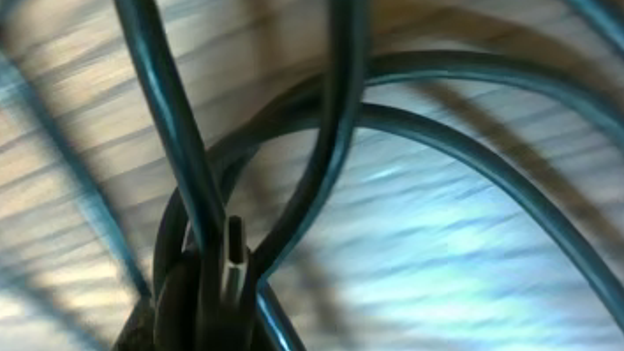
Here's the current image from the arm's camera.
From the camera's viewpoint, is the spot at <196, 46> closer in than the spot at <572, 341>? yes
Camera-to-spot at <552, 327> range in centimetres? 12.5
Work out how far the spot at <171, 224> is from the camera's viewpoint. Give it in centimetres. 11.1
depth from camera for the spot at <46, 221>
Give it in centimetres. 13.4
